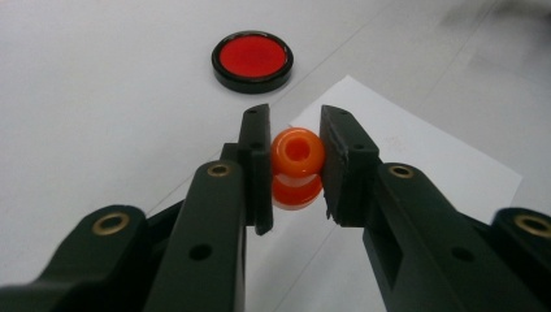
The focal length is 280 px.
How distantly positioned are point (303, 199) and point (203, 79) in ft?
0.537

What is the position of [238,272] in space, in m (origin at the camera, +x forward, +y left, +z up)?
(0.049, 0.006, -0.021)

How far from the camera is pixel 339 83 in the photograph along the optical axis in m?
0.238

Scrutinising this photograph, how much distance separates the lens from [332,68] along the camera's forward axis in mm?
249

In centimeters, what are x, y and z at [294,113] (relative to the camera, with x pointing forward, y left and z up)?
(21.6, -1.5, 3.2)

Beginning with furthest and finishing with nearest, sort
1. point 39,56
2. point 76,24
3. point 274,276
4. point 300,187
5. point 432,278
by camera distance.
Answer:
1. point 76,24
2. point 39,56
3. point 274,276
4. point 300,187
5. point 432,278

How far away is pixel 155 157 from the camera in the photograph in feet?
0.613

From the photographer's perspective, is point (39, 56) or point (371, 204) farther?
point (39, 56)

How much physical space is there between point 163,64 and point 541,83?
33.7 cm

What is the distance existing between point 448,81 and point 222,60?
0.651 ft

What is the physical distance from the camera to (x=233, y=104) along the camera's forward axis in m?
0.218

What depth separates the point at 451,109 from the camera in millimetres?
228

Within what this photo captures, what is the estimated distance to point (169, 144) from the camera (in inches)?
7.61

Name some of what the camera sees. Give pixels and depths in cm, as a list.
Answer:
- orange bead [298, 152]: 10.4 cm

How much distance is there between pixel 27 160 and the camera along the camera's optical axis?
7.09 inches

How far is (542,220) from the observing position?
60 mm

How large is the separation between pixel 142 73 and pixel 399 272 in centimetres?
23.9

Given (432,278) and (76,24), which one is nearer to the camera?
(432,278)
